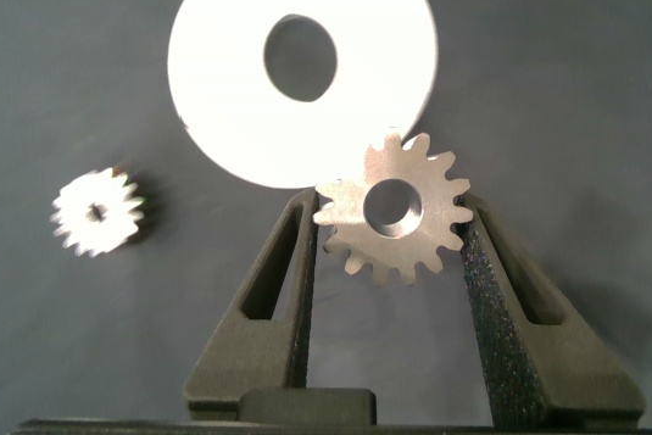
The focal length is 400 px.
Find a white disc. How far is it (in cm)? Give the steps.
Pixel: (287, 143)
Edges: (172, 91), (429, 91)
Size in pixels = 429 − 172 = 257 px
Real size ≈ 14.3 cm
Depth = focal length × real size ÷ size in pixels = 400 × 14.3 ÷ 257 = 22.3 cm
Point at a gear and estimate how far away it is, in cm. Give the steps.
Pixel: (400, 244)
Edges: (363, 168), (440, 269)
Size in pixels = √((440 − 363)² + (269 − 168)²) = 127 px
Real size ≈ 3.4 cm
Depth = focal length × real size ÷ size in pixels = 400 × 3.4 ÷ 127 = 10.7 cm
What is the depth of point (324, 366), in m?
0.228
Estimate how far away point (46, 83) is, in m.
0.230
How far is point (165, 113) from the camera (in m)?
0.227
